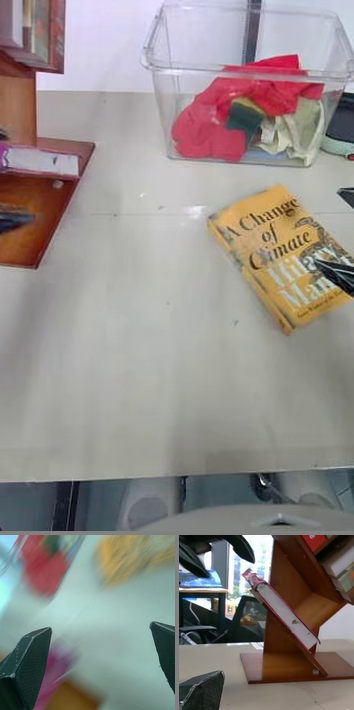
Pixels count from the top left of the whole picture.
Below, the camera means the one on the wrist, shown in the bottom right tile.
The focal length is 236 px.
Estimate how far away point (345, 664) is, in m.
0.634
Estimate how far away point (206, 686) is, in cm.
8.4
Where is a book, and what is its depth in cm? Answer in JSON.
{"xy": [280, 606], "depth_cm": 46.9}
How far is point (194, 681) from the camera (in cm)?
8.1
